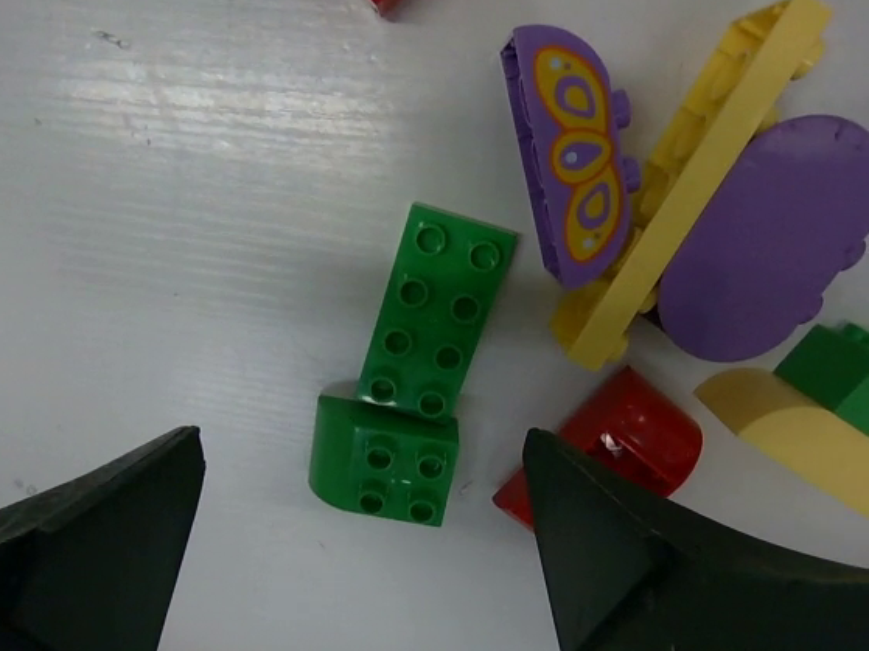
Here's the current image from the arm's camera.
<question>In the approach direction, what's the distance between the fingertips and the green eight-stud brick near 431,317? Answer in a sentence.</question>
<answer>The along-axis distance from the fingertips to the green eight-stud brick near 431,317 works out to 49 mm.</answer>
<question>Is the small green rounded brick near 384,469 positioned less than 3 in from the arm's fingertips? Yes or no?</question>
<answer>Yes</answer>
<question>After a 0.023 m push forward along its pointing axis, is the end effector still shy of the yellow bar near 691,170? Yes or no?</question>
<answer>Yes</answer>
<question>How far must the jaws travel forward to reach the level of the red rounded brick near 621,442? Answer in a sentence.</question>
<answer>For the fingertips to be even with the red rounded brick near 621,442, the arm must advance 18 mm.</answer>
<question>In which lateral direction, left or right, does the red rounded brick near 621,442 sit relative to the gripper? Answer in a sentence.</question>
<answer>With the gripper as reference, the red rounded brick near 621,442 sits to the right.</answer>
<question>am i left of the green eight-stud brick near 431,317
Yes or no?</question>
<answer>Yes</answer>
